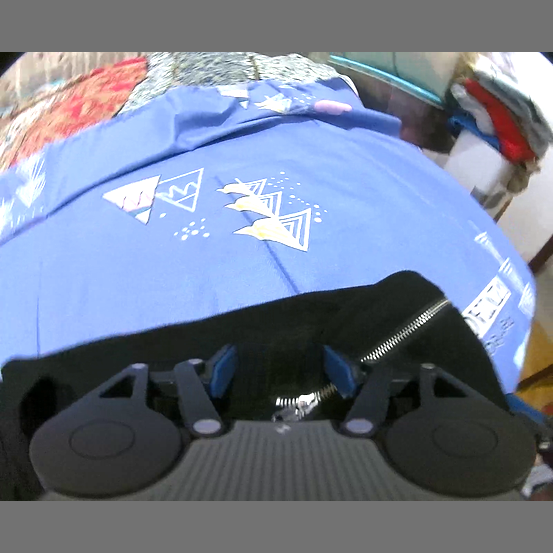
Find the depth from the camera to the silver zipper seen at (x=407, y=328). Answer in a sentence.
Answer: The silver zipper seen at (x=407, y=328) sits 13.9 centimeters from the camera.
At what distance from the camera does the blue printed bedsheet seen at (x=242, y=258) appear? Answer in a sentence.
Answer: The distance between the camera and the blue printed bedsheet seen at (x=242, y=258) comes out to 22.1 centimeters.
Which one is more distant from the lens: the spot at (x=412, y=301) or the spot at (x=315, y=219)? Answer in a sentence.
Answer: Given the spot at (x=412, y=301) and the spot at (x=315, y=219), the farther one from the lens is the spot at (x=315, y=219).
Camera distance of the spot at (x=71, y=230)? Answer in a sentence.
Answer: The z-distance from the camera to the spot at (x=71, y=230) is 23.0 centimeters.
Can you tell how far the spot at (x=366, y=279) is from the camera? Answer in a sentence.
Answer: The spot at (x=366, y=279) lies at roughly 22.0 centimeters from the camera.
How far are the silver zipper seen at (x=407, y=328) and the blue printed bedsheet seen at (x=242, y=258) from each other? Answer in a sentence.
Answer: As the crow flies, the silver zipper seen at (x=407, y=328) to the blue printed bedsheet seen at (x=242, y=258) is 14.6 centimeters.
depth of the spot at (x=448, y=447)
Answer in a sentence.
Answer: The distance from the camera to the spot at (x=448, y=447) is 4.4 centimeters.
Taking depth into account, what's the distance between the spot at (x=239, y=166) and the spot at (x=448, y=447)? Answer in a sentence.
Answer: The actual distance between the spot at (x=239, y=166) and the spot at (x=448, y=447) is close to 35.2 centimeters.
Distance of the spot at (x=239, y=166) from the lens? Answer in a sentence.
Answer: The spot at (x=239, y=166) has a depth from the camera of 31.4 centimeters.
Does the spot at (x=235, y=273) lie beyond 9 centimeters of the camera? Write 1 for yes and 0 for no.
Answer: 1
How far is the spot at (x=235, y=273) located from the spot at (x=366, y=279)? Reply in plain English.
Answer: Straight-line distance, the spot at (x=235, y=273) to the spot at (x=366, y=279): 11.4 centimeters.
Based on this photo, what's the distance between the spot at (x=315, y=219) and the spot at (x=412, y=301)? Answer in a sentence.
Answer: The distance of the spot at (x=315, y=219) from the spot at (x=412, y=301) is about 14.6 centimeters.
